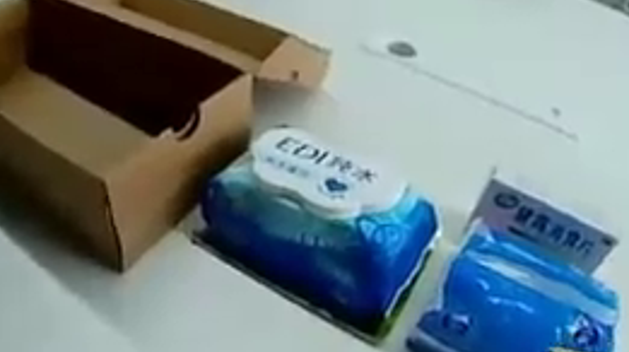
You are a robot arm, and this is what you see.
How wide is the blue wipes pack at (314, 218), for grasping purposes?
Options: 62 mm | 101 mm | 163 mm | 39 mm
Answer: 101 mm
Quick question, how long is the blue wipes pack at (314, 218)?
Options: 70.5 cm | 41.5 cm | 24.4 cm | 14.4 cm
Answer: 14.4 cm
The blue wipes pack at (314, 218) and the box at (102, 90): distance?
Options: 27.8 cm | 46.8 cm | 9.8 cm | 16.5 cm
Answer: 27.8 cm
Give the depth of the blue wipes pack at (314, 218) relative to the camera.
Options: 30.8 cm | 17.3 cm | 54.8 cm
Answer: 30.8 cm
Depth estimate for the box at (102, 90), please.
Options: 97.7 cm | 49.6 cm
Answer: 49.6 cm
